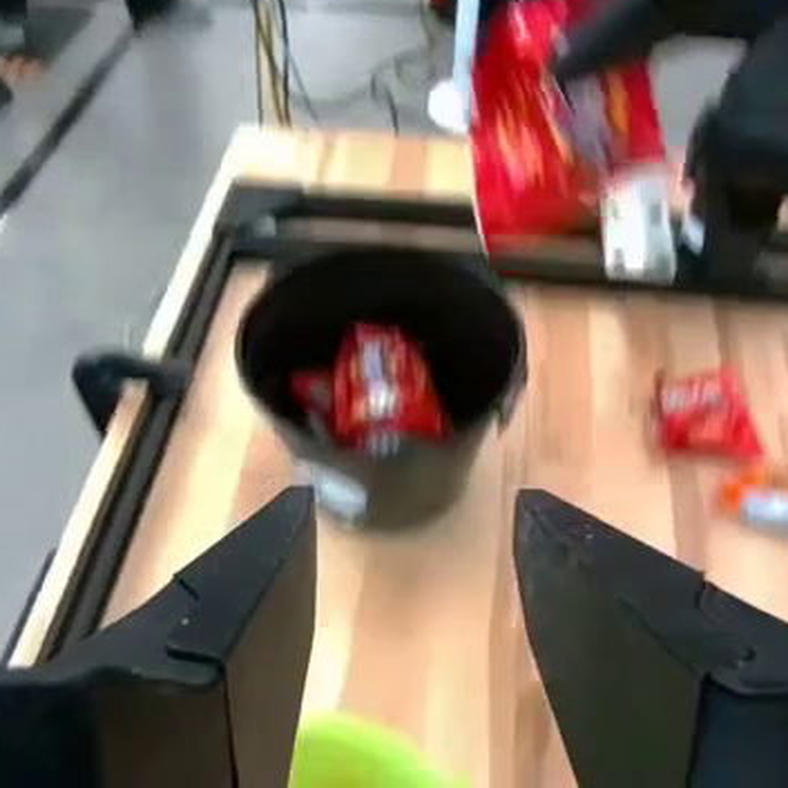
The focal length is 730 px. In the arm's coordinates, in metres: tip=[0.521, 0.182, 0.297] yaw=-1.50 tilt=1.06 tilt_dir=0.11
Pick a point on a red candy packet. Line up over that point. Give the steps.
Red candy packet: pixel (556, 139)
Going straight down, the gripper lands: below the image
Offset right in the image ≈ 0.055 m
Offset up in the image ≈ 0.164 m
Image right, in the arm's axes = (cos(yaw), sin(yaw)) = (cos(-1.50), sin(-1.50)) = (0.071, -0.997)
Image up, in the arm's axes = (-sin(yaw), cos(yaw)) = (0.997, 0.071)
Move = offset right * image right + offset up * image up = 0.055 * (0.071, -0.997) + 0.164 * (0.997, 0.071) = (0.167, -0.043) m
Target = tip + move = (0.521, 0.182) + (0.167, -0.043) = (0.688, 0.139) m
Length of the move = sqrt(0.167^2 + (-0.043)^2) = 0.172 m
Lined up to begin with (within 0.02 m)? 0.172 >= 0.02, so no
